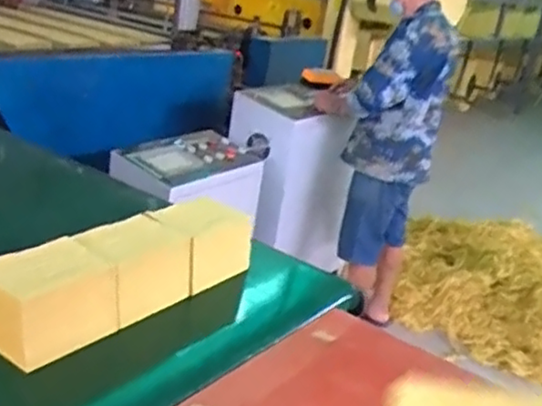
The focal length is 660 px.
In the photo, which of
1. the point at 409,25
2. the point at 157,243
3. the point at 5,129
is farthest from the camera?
the point at 409,25

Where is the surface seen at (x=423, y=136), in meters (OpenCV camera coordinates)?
(0.543, -0.239, 2.393)

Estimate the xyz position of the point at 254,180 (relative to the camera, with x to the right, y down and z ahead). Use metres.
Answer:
(-0.057, -0.077, 2.283)

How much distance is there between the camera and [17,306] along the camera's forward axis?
825mm

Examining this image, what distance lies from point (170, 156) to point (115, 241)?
1190mm

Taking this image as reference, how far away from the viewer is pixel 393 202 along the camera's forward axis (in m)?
2.443

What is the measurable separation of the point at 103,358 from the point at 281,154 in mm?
1648

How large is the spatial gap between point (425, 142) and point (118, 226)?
157.6 centimetres

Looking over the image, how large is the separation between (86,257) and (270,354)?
1.042 ft

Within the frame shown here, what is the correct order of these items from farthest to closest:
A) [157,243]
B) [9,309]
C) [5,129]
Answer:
[5,129] → [157,243] → [9,309]

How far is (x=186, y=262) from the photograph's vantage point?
3.482ft

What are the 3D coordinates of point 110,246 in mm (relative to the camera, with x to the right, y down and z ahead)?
(-240, 65, 985)

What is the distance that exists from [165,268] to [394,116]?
1.564 m

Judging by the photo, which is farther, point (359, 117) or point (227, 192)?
point (359, 117)

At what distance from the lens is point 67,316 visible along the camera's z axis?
88.1cm

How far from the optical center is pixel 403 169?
239.4cm

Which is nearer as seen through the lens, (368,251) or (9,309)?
(9,309)

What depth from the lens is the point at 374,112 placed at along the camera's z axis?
242.4 cm

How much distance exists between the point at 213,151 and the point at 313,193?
583 millimetres

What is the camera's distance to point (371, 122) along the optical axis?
246.0 cm

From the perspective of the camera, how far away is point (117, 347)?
0.981m

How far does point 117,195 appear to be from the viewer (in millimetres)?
1789

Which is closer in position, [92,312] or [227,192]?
[92,312]
